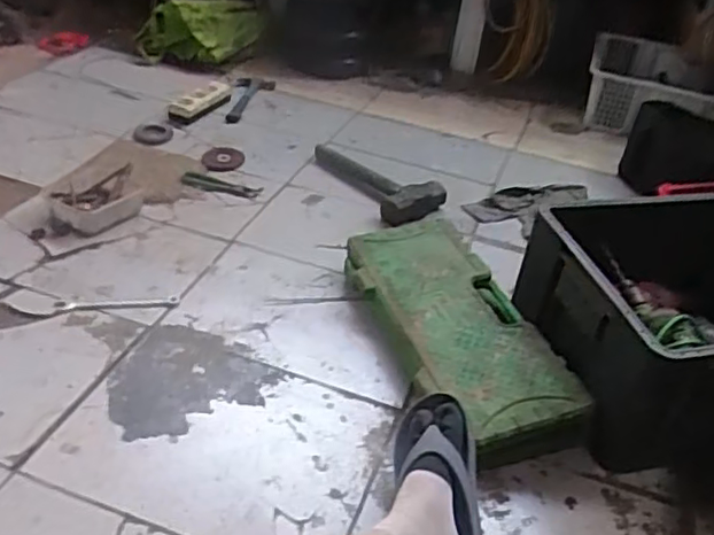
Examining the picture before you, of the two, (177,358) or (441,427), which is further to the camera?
(177,358)

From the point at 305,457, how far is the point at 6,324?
1.705 ft

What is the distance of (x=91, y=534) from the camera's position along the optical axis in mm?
838

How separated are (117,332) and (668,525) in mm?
810

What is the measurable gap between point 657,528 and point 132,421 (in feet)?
2.239

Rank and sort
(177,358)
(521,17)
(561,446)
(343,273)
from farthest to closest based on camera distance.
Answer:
(521,17) → (343,273) → (177,358) → (561,446)

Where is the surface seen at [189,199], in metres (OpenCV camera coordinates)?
(-0.333, -0.136, 1.455)

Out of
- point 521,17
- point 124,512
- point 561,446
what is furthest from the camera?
point 521,17

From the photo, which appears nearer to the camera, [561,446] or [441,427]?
[441,427]

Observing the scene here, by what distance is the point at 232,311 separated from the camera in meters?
1.176

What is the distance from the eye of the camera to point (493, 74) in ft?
6.507

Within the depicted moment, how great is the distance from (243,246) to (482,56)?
38.94 inches

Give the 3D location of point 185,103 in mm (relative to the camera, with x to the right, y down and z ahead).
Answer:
(-410, -391, 1745)

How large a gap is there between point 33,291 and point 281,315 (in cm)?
39.7

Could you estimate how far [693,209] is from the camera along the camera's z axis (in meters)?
1.124

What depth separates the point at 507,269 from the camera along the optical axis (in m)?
1.356

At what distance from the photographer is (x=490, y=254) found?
1398 millimetres

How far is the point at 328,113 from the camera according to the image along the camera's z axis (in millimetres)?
1853

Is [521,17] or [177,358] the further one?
[521,17]

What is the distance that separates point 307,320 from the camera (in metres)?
1.187

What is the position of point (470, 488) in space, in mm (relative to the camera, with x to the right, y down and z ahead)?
(128, 250, 826)

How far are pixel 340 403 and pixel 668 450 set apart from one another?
0.447 meters

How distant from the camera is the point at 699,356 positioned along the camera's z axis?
874mm
